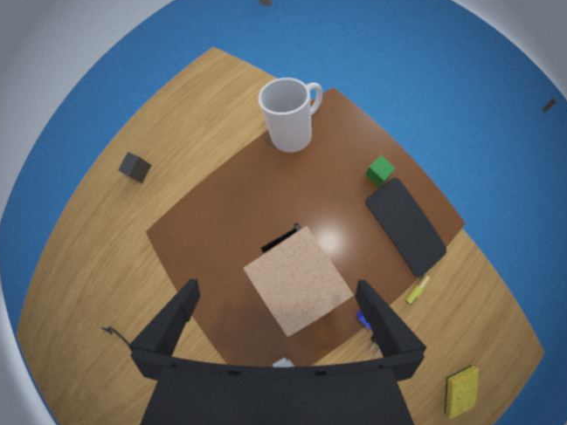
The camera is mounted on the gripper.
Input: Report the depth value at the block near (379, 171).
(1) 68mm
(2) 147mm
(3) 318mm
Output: 3
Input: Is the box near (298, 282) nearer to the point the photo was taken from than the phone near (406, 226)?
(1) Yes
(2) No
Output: 1
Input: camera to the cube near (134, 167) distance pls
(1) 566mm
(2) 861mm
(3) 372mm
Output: 3
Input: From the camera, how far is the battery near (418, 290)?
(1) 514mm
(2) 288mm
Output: 2
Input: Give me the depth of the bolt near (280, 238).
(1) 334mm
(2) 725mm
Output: 1
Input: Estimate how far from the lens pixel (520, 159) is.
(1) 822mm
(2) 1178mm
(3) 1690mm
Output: 2
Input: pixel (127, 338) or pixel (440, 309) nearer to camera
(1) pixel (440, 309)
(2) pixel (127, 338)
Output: 1
